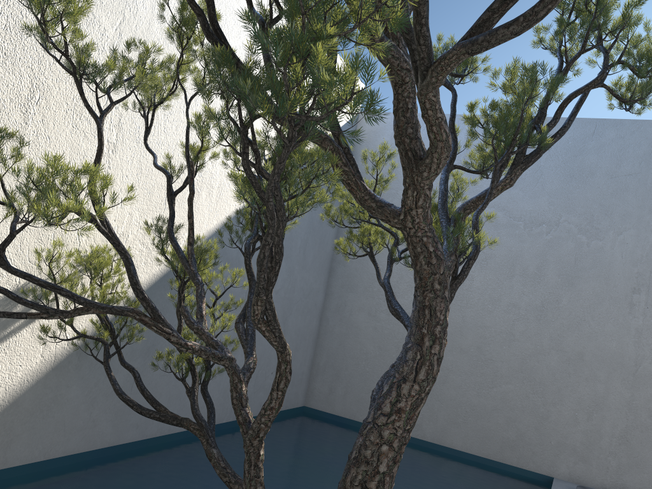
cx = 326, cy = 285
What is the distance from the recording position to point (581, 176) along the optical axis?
14.3 ft

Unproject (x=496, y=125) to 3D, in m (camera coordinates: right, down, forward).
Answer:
(0.60, -0.56, 1.97)

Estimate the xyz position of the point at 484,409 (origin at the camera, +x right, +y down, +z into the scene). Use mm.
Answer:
(1262, 988, 4475)

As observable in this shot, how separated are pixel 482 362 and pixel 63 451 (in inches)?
122

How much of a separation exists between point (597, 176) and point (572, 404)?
1744mm

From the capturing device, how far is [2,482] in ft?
8.09

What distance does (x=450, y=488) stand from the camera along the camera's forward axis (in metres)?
3.63

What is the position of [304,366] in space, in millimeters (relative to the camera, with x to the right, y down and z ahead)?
(-195, 720, 5004)

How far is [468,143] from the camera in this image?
2.29 meters

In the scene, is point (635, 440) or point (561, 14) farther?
point (635, 440)

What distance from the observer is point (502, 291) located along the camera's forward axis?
14.8 feet

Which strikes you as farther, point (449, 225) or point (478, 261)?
point (478, 261)

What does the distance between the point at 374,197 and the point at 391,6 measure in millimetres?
879

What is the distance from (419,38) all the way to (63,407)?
2.39 m

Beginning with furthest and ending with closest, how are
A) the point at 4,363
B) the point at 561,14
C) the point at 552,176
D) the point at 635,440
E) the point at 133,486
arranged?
the point at 552,176
the point at 635,440
the point at 133,486
the point at 4,363
the point at 561,14

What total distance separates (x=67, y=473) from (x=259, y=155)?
2.05 meters

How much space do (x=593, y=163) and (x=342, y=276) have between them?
222 cm

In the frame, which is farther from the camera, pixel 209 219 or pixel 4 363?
pixel 209 219

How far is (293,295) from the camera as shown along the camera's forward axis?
462cm

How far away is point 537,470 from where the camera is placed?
4.27m

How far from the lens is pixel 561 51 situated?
2175mm

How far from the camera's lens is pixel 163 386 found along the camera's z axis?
336 centimetres

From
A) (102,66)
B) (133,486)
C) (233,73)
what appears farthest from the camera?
(133,486)
